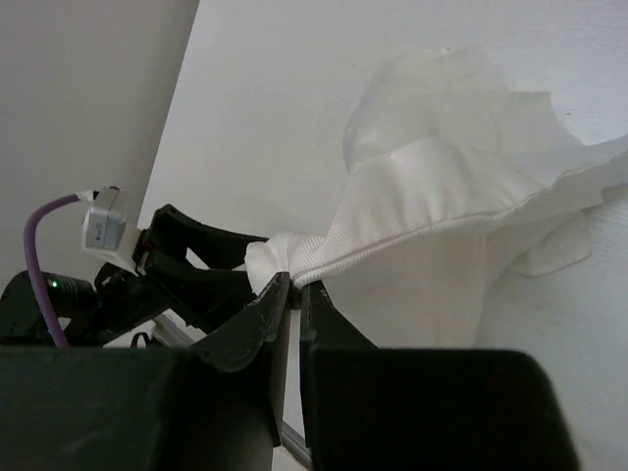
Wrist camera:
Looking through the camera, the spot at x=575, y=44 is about 37.2 centimetres away.
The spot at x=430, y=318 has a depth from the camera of 37.1 centimetres.
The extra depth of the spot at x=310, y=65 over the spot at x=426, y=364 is 51.8 centimetres.
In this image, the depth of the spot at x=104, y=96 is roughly 65.4 centimetres.
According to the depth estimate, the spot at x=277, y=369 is 9.2 centimetres from the camera.
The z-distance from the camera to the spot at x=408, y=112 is 45.0 centimetres.
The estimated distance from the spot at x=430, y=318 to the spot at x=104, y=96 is 63.4 centimetres.
